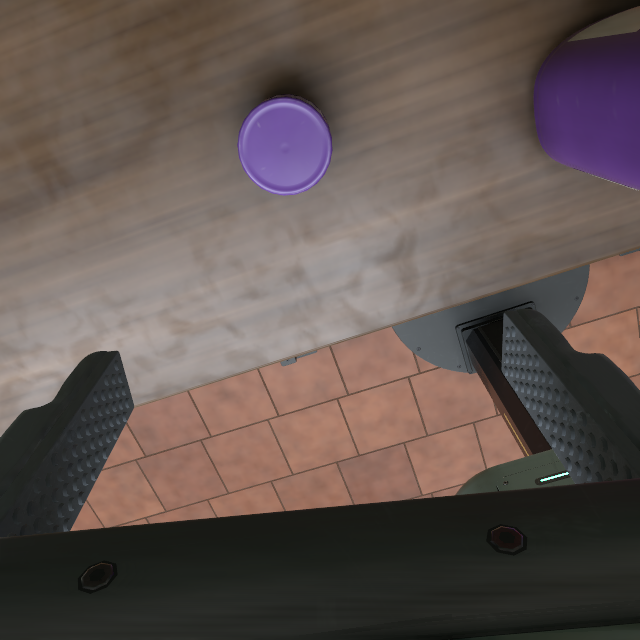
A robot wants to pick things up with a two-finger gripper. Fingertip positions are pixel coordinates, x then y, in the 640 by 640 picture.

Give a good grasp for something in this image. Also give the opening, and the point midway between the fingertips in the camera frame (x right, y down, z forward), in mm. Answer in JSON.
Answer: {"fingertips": [[229, 117], [343, 165]], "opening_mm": 78, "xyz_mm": [-21, -114, 355]}

